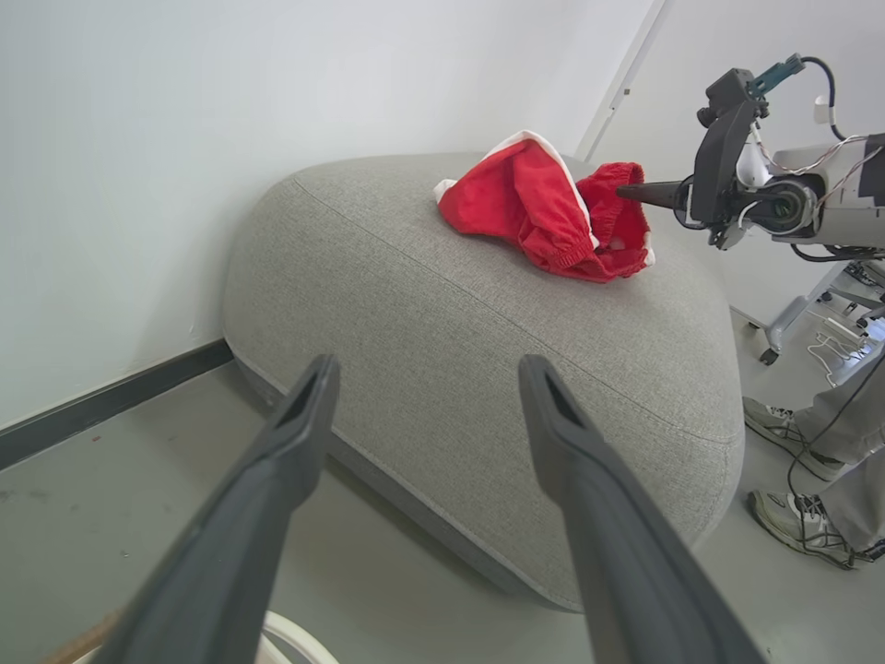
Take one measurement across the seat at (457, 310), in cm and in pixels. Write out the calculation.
True size: about 52.2 cm
Opposite edges: (289, 176), (720, 519)
Apparent size = sqrt((720 - 289)^2 + (519 - 176)^2) = 551 px
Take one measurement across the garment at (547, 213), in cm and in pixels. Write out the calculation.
True size: about 9.3 cm
Opposite edges: (532, 263), (563, 161)
Apparent size = sqrt((563 - 532)^2 + (263 - 161)^2) = 107 px
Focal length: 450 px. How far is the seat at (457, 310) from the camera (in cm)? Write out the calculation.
Distance = focal length * true size / apparent size = 450 * 52.2 / 551 = 42.6 cm
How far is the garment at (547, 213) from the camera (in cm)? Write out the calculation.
Distance = focal length * true size / apparent size = 450 * 9.3 / 107 = 39.1 cm
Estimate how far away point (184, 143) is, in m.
0.414
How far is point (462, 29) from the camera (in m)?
0.643
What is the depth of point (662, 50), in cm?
125.7
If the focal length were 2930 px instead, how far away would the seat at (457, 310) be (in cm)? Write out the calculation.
Distance = focal length * true size / apparent size = 2930 * 52.2 / 551 = 277.6 cm
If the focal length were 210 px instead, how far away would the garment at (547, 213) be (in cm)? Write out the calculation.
Distance = focal length * true size / apparent size = 210 * 9.3 / 107 = 18.3 cm
